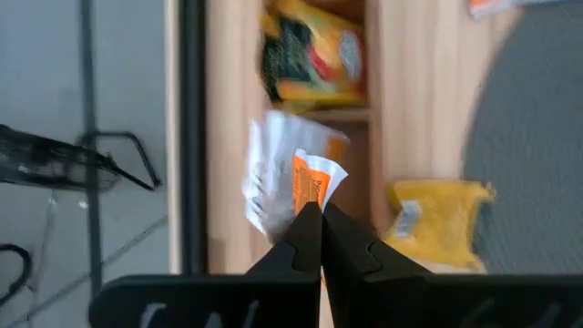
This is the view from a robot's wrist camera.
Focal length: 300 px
pixel (406, 230) camera range ... 218 millimetres.
proximity winner pixel (430, 63) vs pixel (163, 71) ... Pixel (430, 63).
pixel (155, 121) depth (from camera) ... 1215 millimetres.
far object pixel (305, 22) vs pixel (157, 115) ... Pixel (157, 115).
pixel (302, 33) camera range ... 188 millimetres.
